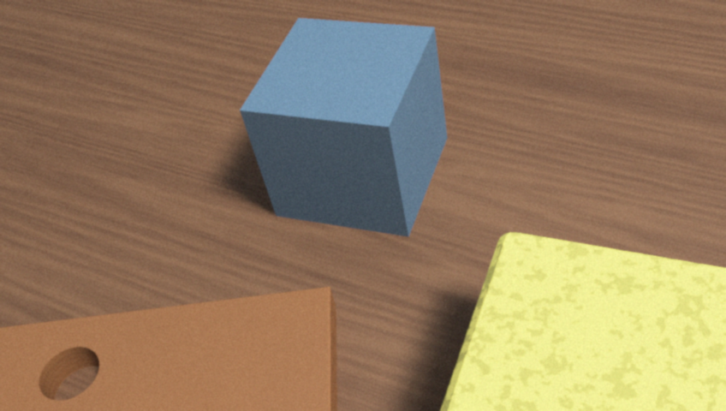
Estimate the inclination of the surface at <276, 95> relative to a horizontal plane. ~0 degrees
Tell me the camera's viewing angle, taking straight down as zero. ~44 degrees
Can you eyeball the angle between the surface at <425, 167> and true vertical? ~0 degrees
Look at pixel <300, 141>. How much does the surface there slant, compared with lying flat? ~90 degrees
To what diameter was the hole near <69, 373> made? ~1.8 cm
